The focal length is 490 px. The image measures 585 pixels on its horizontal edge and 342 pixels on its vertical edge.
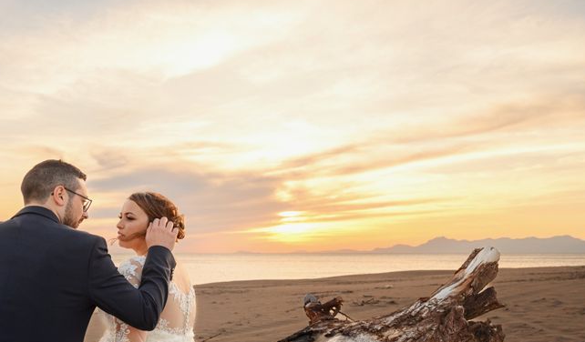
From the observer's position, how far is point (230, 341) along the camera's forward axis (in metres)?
10.0

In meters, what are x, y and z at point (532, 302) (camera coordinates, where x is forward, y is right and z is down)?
(12.90, 6.08, 3.38)

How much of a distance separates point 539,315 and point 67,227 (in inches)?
436

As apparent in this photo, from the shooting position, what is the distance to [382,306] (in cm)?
1372

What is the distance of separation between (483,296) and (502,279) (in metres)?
18.2

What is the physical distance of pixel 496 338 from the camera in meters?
5.39

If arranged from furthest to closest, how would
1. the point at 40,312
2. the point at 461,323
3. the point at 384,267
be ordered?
the point at 384,267 → the point at 461,323 → the point at 40,312

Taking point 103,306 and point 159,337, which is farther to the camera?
point 159,337

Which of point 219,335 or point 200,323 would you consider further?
point 200,323

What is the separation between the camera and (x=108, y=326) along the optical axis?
129 inches

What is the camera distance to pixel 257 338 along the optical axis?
10067 millimetres

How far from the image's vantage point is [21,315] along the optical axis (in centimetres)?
240

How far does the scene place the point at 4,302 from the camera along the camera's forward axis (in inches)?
93.9

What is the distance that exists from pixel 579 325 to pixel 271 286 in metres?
16.3

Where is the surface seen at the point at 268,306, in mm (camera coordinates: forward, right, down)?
(15436, -791, 4336)

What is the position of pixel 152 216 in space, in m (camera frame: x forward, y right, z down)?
(3.59, -1.05, 0.34)

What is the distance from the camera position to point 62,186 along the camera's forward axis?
2.91m

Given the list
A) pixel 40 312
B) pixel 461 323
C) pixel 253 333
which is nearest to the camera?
pixel 40 312

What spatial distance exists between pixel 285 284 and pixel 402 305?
12.9 meters

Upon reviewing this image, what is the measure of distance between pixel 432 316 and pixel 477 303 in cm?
100

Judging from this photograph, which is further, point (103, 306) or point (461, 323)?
point (461, 323)

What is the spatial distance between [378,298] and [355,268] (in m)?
35.5

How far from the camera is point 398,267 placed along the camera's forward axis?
51206 mm
